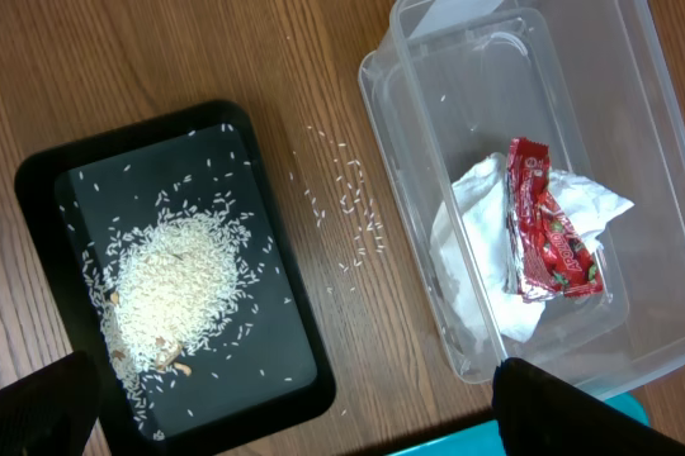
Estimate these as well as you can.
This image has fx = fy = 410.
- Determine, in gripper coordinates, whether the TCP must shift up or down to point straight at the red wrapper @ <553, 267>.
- Move down.
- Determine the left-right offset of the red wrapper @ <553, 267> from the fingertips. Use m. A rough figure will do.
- Roughly 0.21 meters right.
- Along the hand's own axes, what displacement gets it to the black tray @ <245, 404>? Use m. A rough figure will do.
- The gripper should go 0.05 meters left, 0.23 meters down and 0.19 meters forward.
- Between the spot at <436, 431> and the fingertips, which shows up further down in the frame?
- The spot at <436, 431> is further down in the frame.
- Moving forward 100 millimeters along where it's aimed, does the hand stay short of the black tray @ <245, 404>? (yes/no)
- Yes.
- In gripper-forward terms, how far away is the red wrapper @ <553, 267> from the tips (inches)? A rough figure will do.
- It's 8 inches.
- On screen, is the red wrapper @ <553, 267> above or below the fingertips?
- The red wrapper @ <553, 267> appears above the fingertips in the photo.
